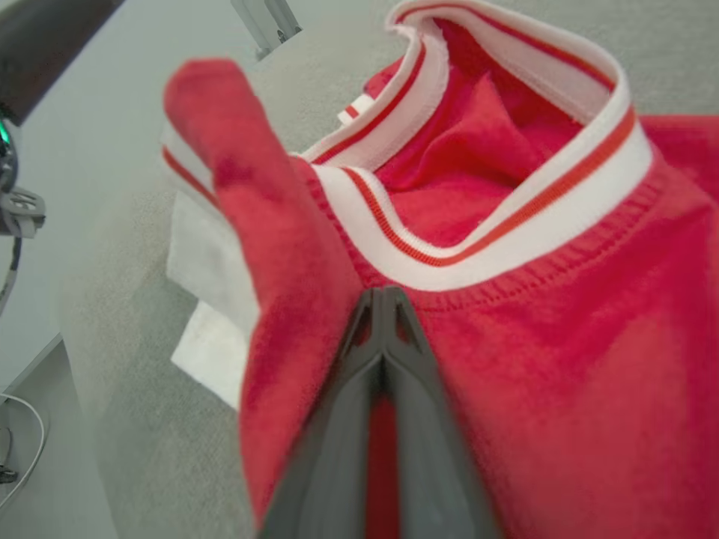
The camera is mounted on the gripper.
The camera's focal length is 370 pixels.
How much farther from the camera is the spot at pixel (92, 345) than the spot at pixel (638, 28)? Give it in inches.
2.2

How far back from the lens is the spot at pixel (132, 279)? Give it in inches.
10.5

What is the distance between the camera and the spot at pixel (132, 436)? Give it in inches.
7.3

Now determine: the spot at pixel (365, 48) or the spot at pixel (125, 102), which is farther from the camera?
spot at pixel (125, 102)

